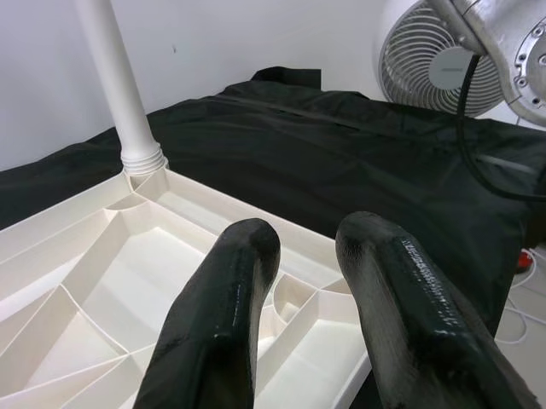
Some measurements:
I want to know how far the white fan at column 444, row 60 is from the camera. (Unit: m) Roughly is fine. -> about 0.57 m
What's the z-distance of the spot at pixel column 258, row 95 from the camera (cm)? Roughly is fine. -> about 71 cm
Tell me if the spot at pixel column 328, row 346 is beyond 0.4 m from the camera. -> no
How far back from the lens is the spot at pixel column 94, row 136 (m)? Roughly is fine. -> about 0.57 m
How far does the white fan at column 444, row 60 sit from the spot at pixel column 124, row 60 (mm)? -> about 491 mm
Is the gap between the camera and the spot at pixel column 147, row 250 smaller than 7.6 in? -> no
